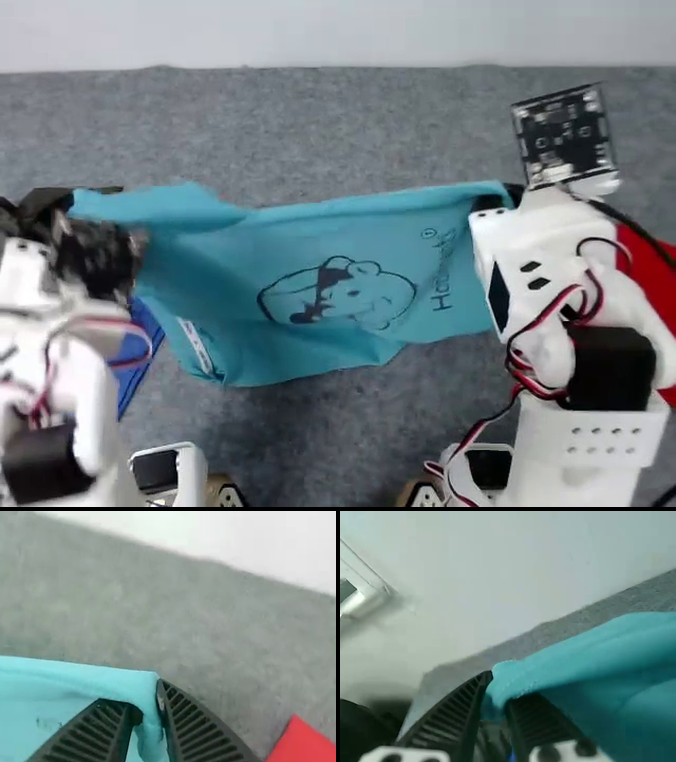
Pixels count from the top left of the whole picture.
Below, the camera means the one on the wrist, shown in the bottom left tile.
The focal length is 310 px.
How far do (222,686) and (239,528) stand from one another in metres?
0.25

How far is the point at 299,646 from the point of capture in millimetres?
458

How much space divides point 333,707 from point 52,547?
46.0 cm

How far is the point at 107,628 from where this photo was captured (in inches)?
16.09

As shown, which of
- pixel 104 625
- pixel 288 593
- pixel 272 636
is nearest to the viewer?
pixel 104 625

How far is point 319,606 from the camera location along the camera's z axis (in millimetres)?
513

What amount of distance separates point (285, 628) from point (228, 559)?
0.15 m

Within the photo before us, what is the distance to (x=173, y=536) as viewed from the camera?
0.51 metres

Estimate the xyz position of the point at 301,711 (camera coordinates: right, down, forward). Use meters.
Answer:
(0.176, 0.099, 0.401)

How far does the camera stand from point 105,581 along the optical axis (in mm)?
448

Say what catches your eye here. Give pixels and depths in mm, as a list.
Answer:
- red shirt (315,761): 363 mm

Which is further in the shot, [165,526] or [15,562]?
[165,526]

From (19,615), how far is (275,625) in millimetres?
363

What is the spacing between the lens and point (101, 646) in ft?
1.29

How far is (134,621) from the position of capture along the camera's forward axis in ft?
1.39

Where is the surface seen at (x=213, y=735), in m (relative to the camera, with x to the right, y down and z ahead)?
(0.014, 0.032, 0.097)

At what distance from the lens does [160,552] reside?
50.4 centimetres

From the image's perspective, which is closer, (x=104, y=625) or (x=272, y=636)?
(x=104, y=625)
